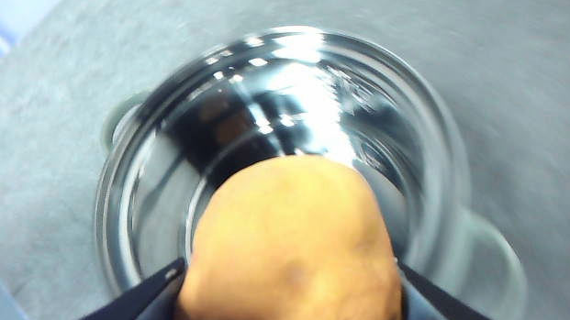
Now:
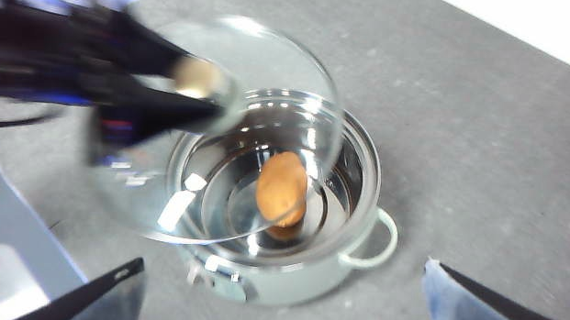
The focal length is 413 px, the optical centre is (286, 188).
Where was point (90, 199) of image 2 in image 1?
[57, 247]
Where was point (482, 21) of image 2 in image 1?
out of view
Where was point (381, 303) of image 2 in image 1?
out of view
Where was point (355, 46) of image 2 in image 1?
out of view
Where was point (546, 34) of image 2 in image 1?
out of view
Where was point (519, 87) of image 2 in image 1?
out of view
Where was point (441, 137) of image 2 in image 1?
[543, 53]
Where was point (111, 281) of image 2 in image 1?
on the gripper
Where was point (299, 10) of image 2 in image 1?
out of view
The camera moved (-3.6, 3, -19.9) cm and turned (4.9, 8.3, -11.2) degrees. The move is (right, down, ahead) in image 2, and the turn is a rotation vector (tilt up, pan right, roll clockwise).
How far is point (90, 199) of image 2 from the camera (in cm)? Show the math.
In image 1: (57, 247)
Lens distortion: small
Corrected for the turn = (57, 247) rotated by (-4.9, -8.3, 11.2) degrees = (-44, 234)
Disparity in x = -44 - 90 = -134 px
Pixels from centre = -44 - 286 = -330 px
Depth = (focal length × move right - pixels from centre × move ahead) / disparity = (413 × (-3.6) - (-330) × (-19.9)) / (-134) = (-1486.8 - 6567) / (-134) = -8053.8 / (-134) = 60.1 cm
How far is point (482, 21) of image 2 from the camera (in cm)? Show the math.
In image 1: out of view, so can't triangulate
Depth by eye ≈ 76.1 cm
